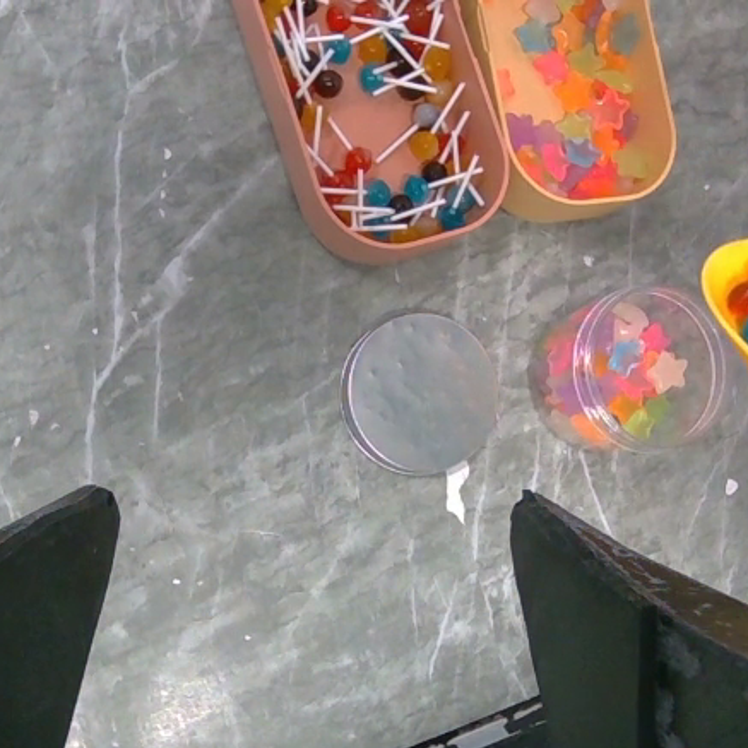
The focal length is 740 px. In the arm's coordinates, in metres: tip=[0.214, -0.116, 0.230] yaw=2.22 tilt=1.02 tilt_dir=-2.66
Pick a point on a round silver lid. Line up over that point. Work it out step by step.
Round silver lid: pixel (420, 392)
Going straight down, the gripper lands at: (206, 497)
Offset right in the picture ≈ 0.103 m
Offset up in the picture ≈ 0.054 m
Picture right, in the arm's axes = (cos(yaw), sin(yaw)) = (cos(2.22), sin(2.22)) = (-0.605, 0.797)
Picture up, in the arm's axes = (-sin(yaw), cos(yaw)) = (-0.797, -0.605)
Move = offset right × picture right + offset up × picture up = 0.103 × (-0.605, 0.797) + 0.054 × (-0.797, -0.605) = (-0.105, 0.049) m
Target = tip + move = (0.214, -0.116) + (-0.105, 0.049) = (0.109, -0.067) m
Length of the move = √((-0.105)² + 0.049²) = 0.116 m
Lined up before moving (within 0.02 m)? 0.116 ≥ 0.02, so no
